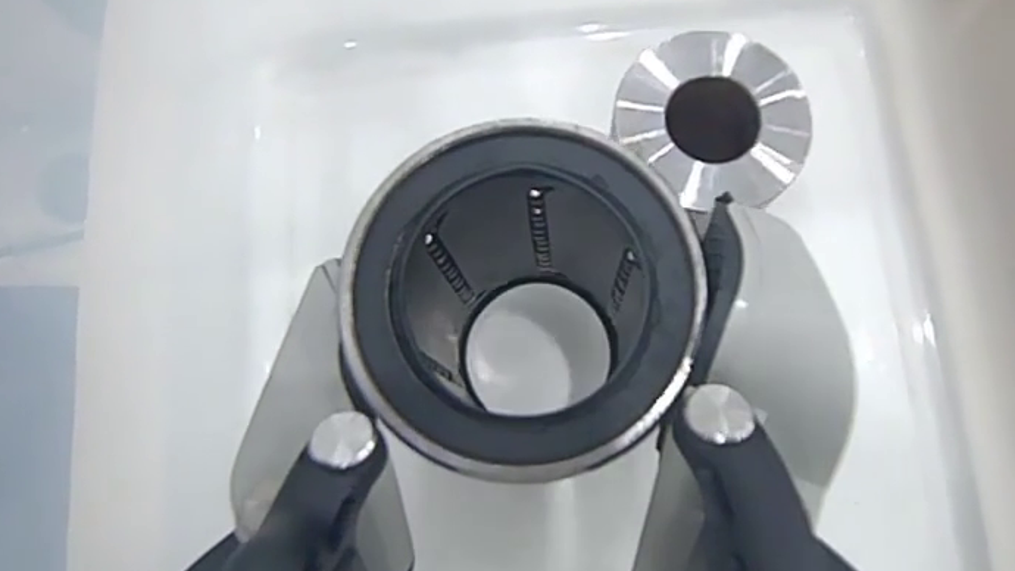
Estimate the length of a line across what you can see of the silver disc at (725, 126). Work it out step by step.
Physical size ≈ 3.8 cm
Edges: (651, 50), (786, 188)
Size in the image = sqrt((786 - 651)^2 + (188 - 50)^2) = 193 px
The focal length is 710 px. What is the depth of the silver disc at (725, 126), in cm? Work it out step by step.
Depth = focal length * physical size / size in the image = 710 * 3.8 / 193 = 14.0 cm
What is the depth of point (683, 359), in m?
0.099
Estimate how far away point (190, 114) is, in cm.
19.0
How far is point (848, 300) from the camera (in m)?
0.177
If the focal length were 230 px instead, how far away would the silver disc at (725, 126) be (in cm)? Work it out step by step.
Depth = focal length * physical size / size in the image = 230 * 3.8 / 193 = 4.5 cm
